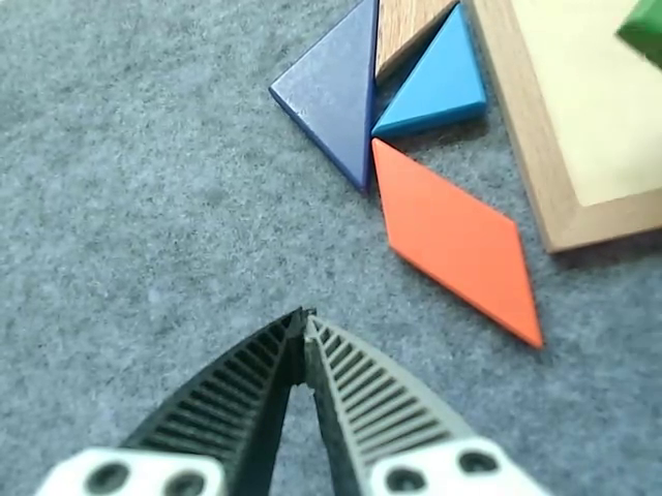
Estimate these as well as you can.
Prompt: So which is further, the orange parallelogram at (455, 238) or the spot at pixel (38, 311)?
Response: I think the spot at pixel (38, 311).

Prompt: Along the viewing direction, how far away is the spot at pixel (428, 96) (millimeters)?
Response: Depth: 138mm.

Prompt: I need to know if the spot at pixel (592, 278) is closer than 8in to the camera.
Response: yes

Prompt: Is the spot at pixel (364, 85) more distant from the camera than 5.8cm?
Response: yes

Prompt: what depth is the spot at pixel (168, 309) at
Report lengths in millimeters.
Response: The depth is 159mm.

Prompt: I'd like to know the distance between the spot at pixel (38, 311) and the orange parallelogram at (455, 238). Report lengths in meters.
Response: ~0.150m

